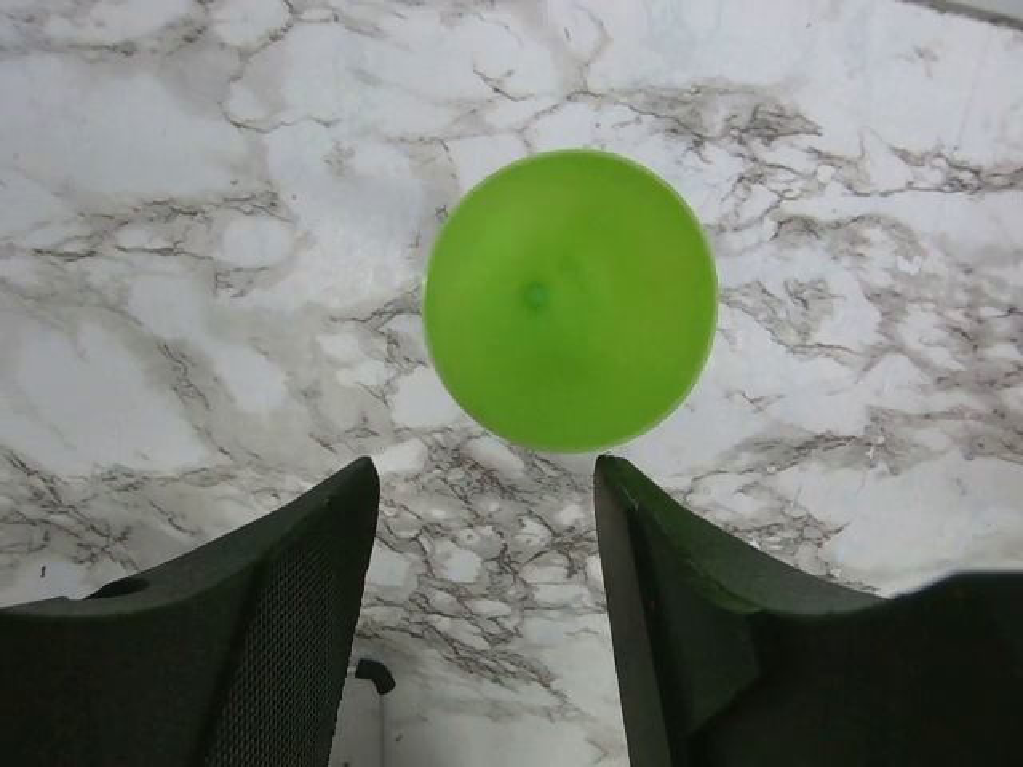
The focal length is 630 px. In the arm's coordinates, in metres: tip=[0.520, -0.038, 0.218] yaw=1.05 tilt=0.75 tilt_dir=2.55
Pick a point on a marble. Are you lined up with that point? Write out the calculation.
Marble: at (232, 174)
Spot straight below the gripper: (477, 382)
Gap right in the image ≈ -0.123 m
Gap up in the image ≈ 0.107 m
Image right, in the arm's axes = (cos(yaw), sin(yaw)) = (cos(1.05), sin(1.05)) = (0.498, 0.867)
Image up, in the arm's axes = (-sin(yaw), cos(yaw)) = (-0.867, 0.498)
Move = gap right * image right + gap up * image up = -0.123 * (0.498, 0.867) + 0.107 * (-0.867, 0.498) = (-0.154, -0.053) m
Goal = tip + move = (0.520, -0.038) + (-0.154, -0.053) = (0.366, -0.091) m
Length of the move = sqrt((-0.154)^2 + (-0.053)^2) = 0.163 m
Lined up (within 0.02 m)? 0.163 >= 0.02, so no
